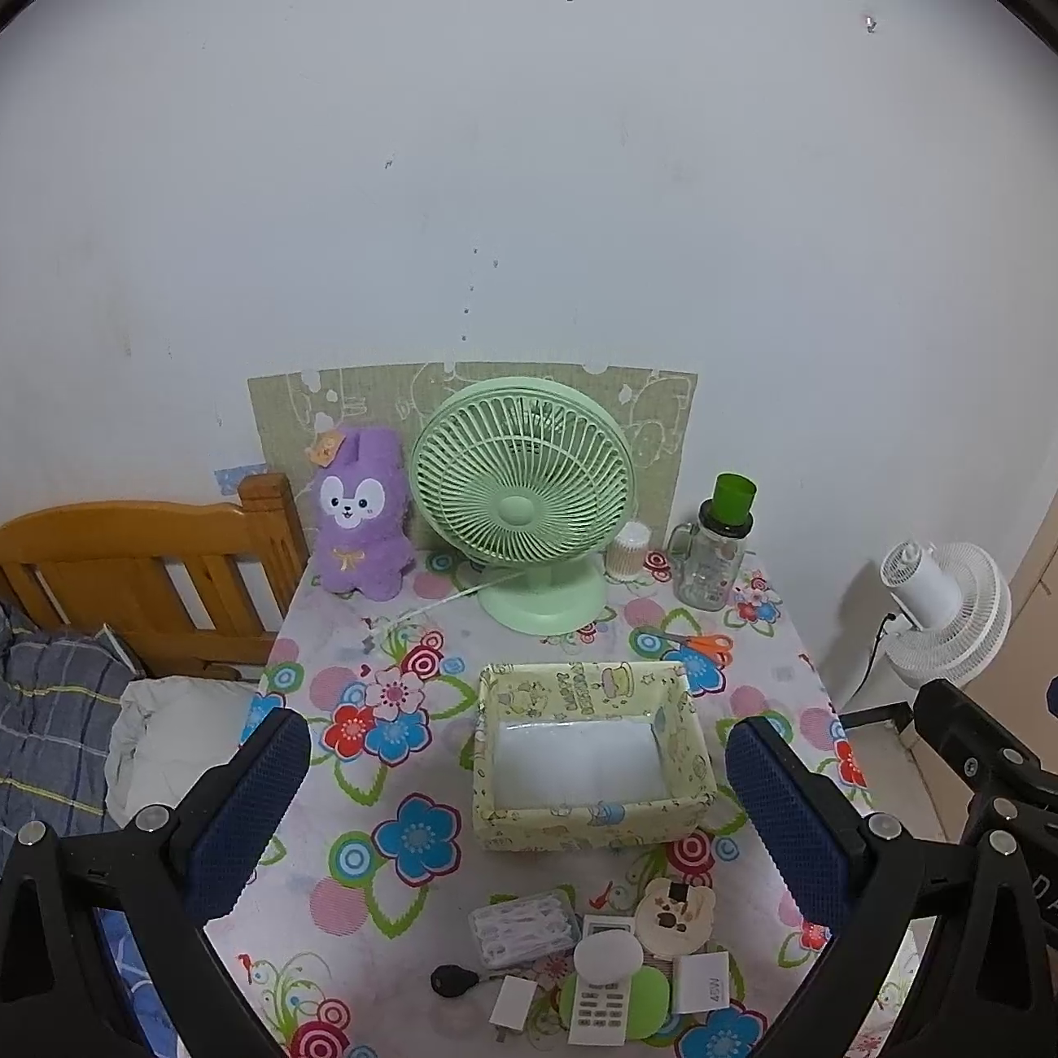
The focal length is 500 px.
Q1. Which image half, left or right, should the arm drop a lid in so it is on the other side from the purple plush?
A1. right

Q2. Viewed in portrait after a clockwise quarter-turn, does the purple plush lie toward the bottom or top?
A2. top

